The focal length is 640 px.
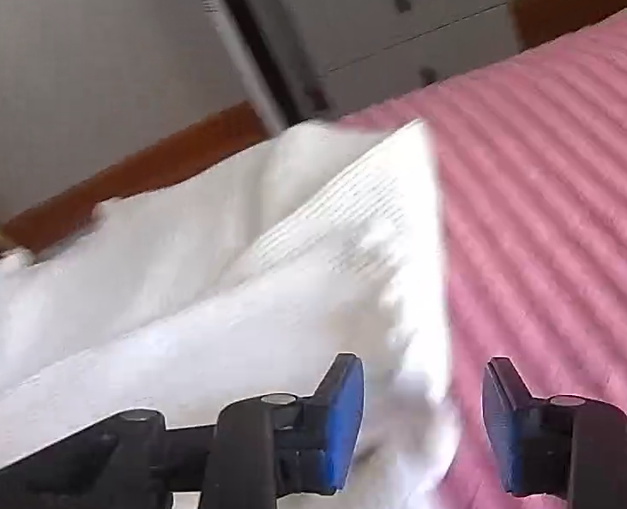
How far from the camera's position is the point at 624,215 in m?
0.211

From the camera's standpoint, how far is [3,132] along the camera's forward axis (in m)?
1.654

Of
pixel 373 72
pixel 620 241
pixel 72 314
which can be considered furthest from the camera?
pixel 373 72

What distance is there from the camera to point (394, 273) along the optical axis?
22.1 centimetres

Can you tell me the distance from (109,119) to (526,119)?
1.573 metres

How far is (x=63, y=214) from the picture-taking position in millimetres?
1793

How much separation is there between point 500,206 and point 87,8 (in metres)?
1.541

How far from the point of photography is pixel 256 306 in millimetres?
243

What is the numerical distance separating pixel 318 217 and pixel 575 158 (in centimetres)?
10.8

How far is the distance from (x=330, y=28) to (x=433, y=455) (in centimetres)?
107.4

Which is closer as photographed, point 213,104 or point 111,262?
point 111,262

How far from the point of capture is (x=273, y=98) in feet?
4.573

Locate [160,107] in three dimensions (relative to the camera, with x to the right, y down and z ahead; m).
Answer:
(-0.419, -0.388, 1.672)

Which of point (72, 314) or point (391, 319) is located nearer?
point (391, 319)

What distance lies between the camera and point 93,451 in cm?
8.6

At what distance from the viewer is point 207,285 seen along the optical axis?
292mm

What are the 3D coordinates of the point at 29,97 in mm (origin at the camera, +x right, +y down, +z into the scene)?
(-792, -414, 1607)

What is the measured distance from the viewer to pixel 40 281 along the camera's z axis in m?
0.378

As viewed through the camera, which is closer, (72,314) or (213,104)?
(72,314)

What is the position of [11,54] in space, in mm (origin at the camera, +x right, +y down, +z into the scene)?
(-829, -516, 1534)

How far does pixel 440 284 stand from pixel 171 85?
155.2 centimetres

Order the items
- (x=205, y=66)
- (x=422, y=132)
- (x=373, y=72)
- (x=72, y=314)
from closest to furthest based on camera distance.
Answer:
(x=422, y=132) < (x=72, y=314) < (x=373, y=72) < (x=205, y=66)

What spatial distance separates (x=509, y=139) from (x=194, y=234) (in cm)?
16.4
